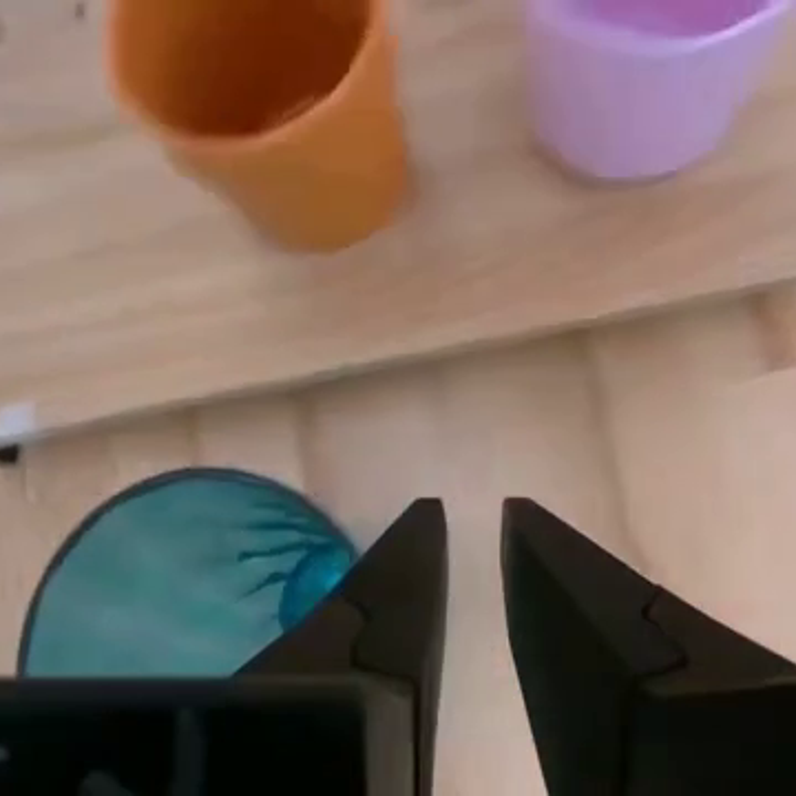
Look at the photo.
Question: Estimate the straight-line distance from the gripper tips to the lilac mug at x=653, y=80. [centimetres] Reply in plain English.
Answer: Distance from the fingertips to the lilac mug at x=653, y=80: 17 cm.

